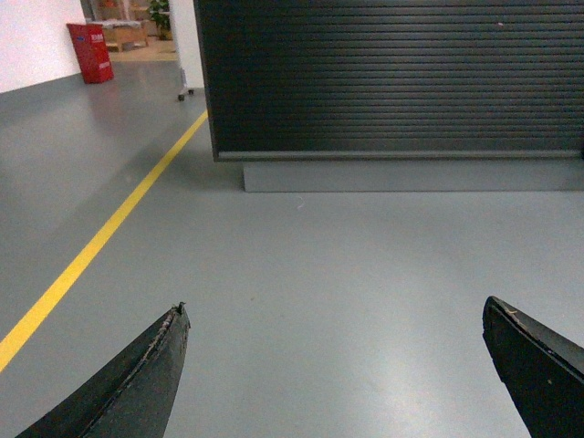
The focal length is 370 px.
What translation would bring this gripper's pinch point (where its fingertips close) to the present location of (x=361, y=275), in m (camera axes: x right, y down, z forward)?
(0.174, 0.118, 0.982)

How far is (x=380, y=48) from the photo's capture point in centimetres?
114.5

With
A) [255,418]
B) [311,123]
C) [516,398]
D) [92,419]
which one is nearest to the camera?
[92,419]

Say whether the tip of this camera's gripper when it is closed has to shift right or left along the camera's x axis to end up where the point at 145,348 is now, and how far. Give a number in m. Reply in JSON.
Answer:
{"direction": "left", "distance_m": 0.043}

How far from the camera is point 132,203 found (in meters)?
1.501

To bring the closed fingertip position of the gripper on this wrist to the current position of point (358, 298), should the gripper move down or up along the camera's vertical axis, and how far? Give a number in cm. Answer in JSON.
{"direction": "down", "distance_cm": 17.1}

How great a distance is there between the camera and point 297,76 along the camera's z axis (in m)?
1.191

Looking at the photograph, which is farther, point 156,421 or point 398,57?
point 398,57

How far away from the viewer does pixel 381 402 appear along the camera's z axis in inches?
28.52

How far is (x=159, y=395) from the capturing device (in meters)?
0.084

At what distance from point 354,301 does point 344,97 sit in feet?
2.221

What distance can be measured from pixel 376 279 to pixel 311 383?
0.396 metres

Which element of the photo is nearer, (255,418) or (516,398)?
(516,398)

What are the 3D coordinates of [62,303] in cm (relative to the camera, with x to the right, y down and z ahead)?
(-64.8, 20.9, 99.9)

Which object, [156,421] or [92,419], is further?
[156,421]

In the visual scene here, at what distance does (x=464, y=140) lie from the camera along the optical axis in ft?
4.241

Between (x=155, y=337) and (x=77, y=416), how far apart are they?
22 millimetres

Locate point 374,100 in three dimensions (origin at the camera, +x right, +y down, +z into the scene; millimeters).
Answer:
(251, -424, 1226)

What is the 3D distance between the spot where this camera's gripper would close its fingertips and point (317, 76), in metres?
1.204

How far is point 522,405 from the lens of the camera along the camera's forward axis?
0.286ft

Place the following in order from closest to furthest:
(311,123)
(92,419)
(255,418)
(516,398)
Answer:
(92,419)
(516,398)
(255,418)
(311,123)

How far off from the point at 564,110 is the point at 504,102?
217 mm

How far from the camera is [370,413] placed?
2.291 feet

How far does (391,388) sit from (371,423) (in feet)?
0.313

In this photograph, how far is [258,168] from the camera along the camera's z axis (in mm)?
1452

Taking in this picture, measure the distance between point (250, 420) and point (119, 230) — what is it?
93.2 cm

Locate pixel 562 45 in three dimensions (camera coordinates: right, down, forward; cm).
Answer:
(81.9, -56.9, 113.6)
